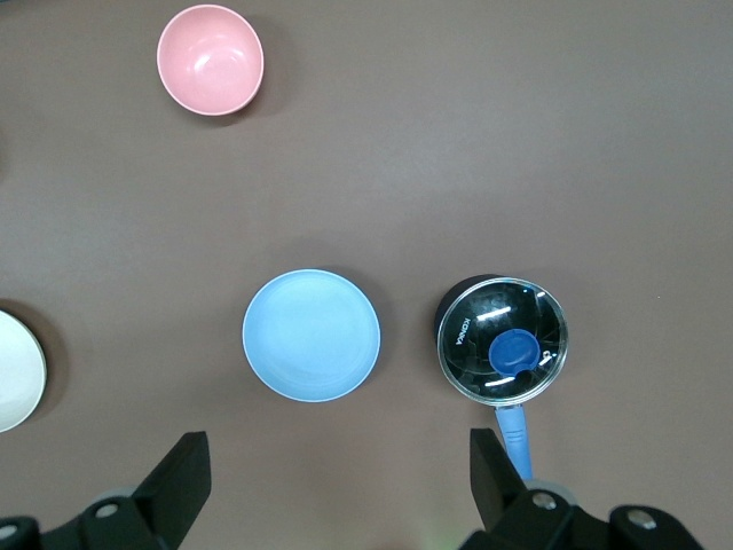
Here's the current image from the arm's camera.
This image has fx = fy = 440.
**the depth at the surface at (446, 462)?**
Approximately 69.1 cm.

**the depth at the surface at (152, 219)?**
Approximately 64.2 cm.

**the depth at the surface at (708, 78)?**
Approximately 60.6 cm.

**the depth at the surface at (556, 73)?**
Approximately 60.8 cm.

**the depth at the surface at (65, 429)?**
Approximately 68.7 cm.

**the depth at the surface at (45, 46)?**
Approximately 61.0 cm.

